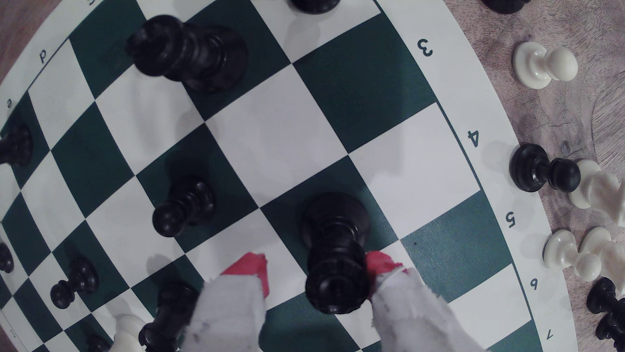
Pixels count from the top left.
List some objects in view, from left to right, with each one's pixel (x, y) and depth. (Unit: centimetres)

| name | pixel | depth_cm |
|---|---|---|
| black chess pawn | [16, 147] | 12.7 |
| black chess pawn | [83, 277] | 14.5 |
| green white chessboard | [133, 184] | 14.3 |
| black chess pawn | [176, 301] | 14.2 |
| black chess pawn | [190, 201] | 13.2 |
| black chess pawn | [211, 59] | 11.0 |
| black chess pawn | [335, 227] | 12.1 |
| black chess pawn | [530, 168] | 13.1 |
| white chess piece | [535, 66] | 12.2 |
| white chess piece | [560, 252] | 14.0 |
| white chess piece | [598, 189] | 12.4 |
| white chess piece | [598, 241] | 14.1 |
| black chess pawn | [601, 298] | 14.7 |

